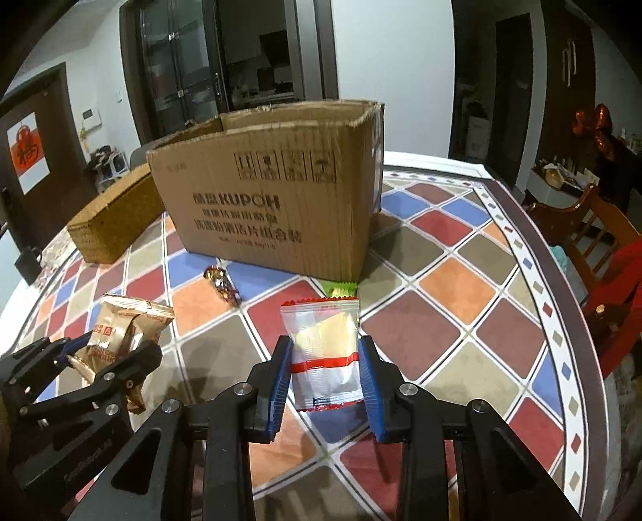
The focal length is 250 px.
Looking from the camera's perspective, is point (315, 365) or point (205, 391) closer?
point (315, 365)

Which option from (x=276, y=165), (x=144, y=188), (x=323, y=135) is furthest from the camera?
(x=144, y=188)

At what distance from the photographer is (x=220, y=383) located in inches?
6.86

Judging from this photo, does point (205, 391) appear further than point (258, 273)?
No

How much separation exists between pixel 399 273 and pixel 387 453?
0.171 meters

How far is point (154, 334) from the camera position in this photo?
13.1 centimetres

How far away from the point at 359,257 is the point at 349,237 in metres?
0.029

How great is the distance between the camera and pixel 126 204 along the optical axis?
319mm

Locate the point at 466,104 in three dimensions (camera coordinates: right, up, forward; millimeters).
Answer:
(1869, 2264, 2283)

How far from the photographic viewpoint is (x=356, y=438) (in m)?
0.141

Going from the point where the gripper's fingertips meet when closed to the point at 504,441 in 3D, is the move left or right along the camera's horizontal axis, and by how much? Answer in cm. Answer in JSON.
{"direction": "right", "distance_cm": 5.1}

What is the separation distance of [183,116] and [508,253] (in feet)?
6.462

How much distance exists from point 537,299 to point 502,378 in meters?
0.118

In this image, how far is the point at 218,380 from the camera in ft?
0.577

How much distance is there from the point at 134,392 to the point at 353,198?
0.633 feet

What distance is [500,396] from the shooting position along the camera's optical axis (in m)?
0.143

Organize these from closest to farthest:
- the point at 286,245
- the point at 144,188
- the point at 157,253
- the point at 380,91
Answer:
the point at 286,245, the point at 157,253, the point at 144,188, the point at 380,91

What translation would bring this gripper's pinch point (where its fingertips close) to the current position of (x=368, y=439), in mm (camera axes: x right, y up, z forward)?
(29, -74, 10)

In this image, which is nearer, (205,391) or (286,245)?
(205,391)

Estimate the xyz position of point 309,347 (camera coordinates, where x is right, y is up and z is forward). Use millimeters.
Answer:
(-7, -35, 117)

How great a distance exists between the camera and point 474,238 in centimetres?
28.0

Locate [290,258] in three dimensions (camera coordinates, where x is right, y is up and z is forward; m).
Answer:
(-0.033, 0.017, 0.237)

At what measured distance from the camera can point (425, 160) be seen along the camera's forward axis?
0.500 meters

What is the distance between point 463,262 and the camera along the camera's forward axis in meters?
0.251

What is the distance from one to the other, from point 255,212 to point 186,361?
14.9cm

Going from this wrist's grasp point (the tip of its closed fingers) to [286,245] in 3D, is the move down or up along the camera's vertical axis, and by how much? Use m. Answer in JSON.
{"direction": "up", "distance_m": 0.065}

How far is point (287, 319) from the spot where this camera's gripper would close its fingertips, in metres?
0.025
